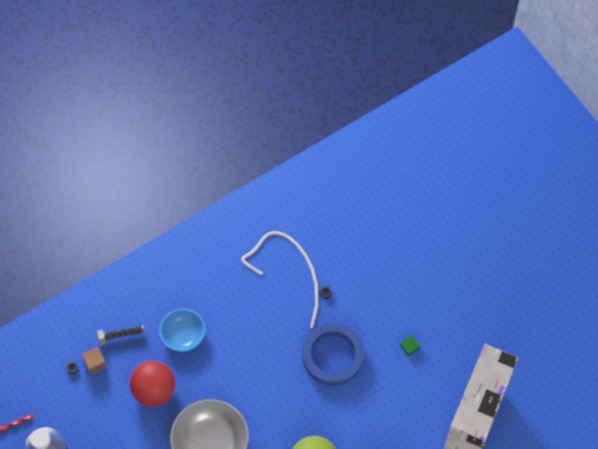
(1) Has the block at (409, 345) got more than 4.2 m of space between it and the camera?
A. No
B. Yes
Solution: A
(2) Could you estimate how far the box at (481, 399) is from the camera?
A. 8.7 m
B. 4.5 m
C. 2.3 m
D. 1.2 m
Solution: C
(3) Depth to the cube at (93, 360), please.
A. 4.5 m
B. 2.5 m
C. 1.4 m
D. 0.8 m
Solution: B
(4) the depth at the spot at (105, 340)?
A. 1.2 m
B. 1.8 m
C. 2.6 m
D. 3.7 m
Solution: C
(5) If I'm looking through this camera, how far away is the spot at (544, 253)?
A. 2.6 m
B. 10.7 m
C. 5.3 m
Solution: A
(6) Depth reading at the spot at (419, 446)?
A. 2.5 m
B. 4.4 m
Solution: A
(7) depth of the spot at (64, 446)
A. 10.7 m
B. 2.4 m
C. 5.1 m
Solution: B
